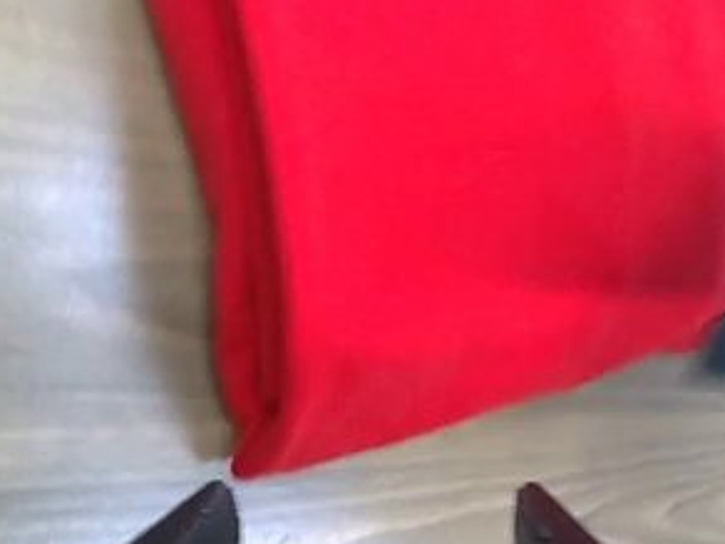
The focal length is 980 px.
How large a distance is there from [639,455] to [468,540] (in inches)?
3.06

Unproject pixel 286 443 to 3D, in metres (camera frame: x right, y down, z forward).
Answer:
(-0.018, 0.041, 0.228)

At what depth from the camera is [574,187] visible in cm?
28.4

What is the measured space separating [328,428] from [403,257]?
4.8 cm

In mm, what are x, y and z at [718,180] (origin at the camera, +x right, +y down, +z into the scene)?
(117, -30, 319)

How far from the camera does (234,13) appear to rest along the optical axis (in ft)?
0.733

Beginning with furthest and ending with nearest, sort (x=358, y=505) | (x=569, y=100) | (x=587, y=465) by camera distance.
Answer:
(x=587, y=465) → (x=569, y=100) → (x=358, y=505)

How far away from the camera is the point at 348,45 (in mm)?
243

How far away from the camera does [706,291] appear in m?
0.320

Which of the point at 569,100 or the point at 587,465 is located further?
the point at 587,465

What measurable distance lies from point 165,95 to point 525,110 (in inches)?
3.95

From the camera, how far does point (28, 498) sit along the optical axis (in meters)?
0.210

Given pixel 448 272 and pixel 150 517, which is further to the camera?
pixel 448 272

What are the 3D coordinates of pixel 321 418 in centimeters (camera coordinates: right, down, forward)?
(-1.0, 3.5, 23.2)

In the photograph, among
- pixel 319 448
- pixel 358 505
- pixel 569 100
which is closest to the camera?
pixel 319 448

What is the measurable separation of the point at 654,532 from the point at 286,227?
186mm

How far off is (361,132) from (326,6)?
0.099ft

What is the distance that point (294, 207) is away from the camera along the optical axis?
0.748 feet

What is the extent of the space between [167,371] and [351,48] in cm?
8.9

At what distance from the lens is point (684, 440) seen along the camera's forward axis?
0.336 metres

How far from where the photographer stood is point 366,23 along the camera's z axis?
0.247m

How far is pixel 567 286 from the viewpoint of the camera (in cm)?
28.8

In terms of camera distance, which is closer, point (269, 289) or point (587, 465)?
point (269, 289)
